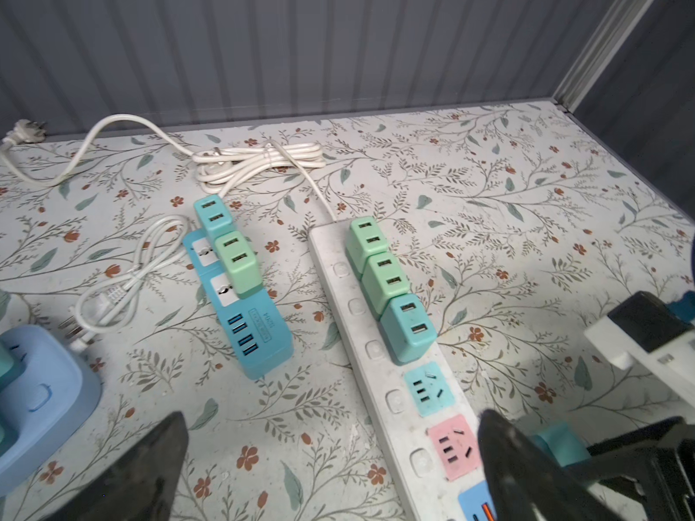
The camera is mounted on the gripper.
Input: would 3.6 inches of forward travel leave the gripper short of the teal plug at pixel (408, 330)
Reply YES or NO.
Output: YES
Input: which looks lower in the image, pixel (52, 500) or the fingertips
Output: In the image, pixel (52, 500) appears lower than the fingertips.
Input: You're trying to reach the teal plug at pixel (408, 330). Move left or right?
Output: Easy: right.
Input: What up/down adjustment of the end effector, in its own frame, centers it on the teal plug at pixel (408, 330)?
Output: You'd move 2.3 inches down.
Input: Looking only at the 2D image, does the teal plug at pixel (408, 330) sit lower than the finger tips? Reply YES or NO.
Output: NO.
